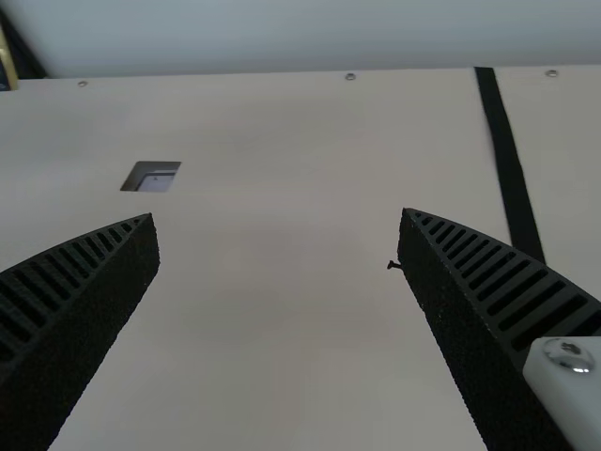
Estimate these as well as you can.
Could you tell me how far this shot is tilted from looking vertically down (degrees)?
38°
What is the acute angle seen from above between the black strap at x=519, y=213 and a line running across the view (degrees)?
80°
